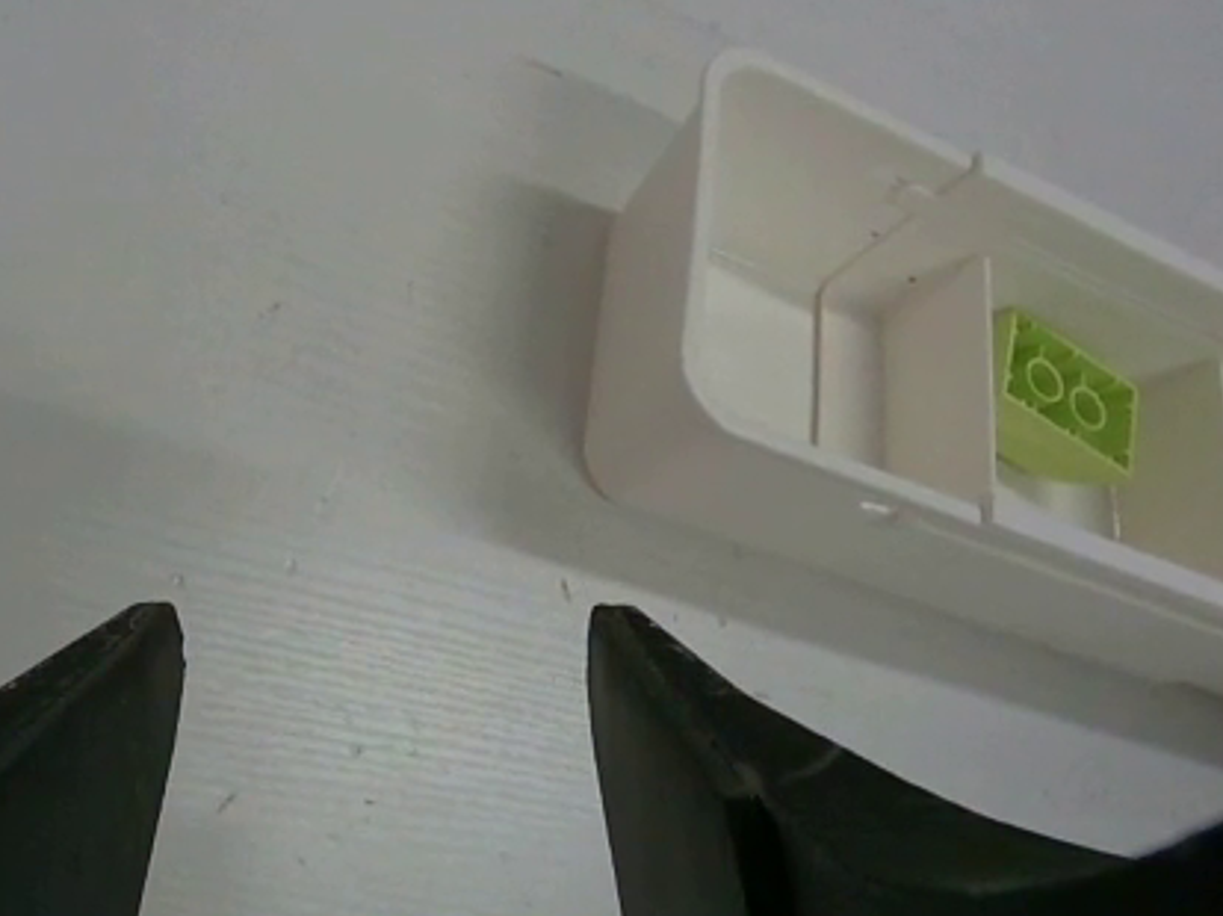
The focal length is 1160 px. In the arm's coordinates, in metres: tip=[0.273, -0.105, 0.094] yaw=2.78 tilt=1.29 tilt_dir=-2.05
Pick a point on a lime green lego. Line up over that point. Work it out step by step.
Lime green lego: at (1064, 406)
Where the gripper would land: (243, 746)
Gap right in the image ~ 0.220 m
Gap up in the image ~ 0.102 m
Image right, in the arm's axes = (cos(yaw), sin(yaw)) = (cos(2.78), sin(2.78)) = (-0.935, 0.354)
Image up, in the arm's axes = (-sin(yaw), cos(yaw)) = (-0.354, -0.935)
Move = gap right * image right + gap up * image up = 0.220 * (-0.935, 0.354) + 0.102 * (-0.354, -0.935) = (-0.242, -0.017) m
Goal = tip + move = (0.273, -0.105) + (-0.242, -0.017) = (0.031, -0.122) m
Distance to move = sqrt((-0.242)**2 + (-0.017)**2) = 0.243 m
Lined up already (within 0.02 m)? 0.243 >= 0.02, so no
